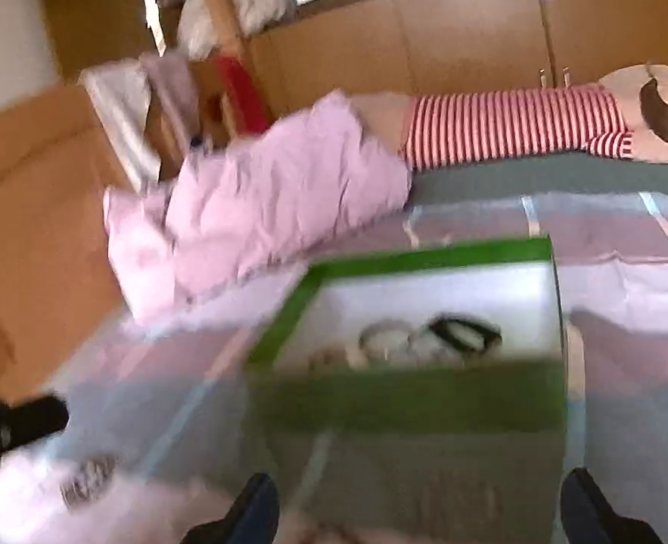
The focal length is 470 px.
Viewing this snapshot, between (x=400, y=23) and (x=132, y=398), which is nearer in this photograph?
(x=132, y=398)

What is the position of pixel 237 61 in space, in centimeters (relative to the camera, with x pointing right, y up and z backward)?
(-30.0, 61.3, -124.3)

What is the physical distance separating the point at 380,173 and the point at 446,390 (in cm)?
54.3

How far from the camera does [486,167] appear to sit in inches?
37.98

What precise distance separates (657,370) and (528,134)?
0.78 meters

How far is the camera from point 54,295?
0.69 m

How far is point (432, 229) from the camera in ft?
2.39

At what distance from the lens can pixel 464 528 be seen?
0.871ft

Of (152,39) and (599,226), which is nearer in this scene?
(599,226)

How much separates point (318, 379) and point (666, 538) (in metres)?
0.28

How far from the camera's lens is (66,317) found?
0.71 m

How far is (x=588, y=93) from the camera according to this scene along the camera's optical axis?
91.4 cm

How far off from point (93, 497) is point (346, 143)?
0.68m

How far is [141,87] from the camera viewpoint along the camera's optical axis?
89.0 centimetres

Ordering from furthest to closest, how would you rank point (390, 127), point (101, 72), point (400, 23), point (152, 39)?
point (152, 39) → point (400, 23) → point (390, 127) → point (101, 72)

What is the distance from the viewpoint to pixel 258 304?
2.205ft

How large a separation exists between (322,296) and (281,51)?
3.332 feet

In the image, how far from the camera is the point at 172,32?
139.3 cm

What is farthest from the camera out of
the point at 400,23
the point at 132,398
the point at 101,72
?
the point at 400,23

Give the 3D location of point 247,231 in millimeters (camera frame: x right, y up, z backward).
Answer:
(-142, 68, -749)

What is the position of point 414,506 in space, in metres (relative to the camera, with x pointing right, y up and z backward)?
(0.054, -0.165, -0.296)

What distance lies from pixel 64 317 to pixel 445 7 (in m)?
1.14

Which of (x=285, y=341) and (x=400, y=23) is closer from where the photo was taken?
(x=285, y=341)
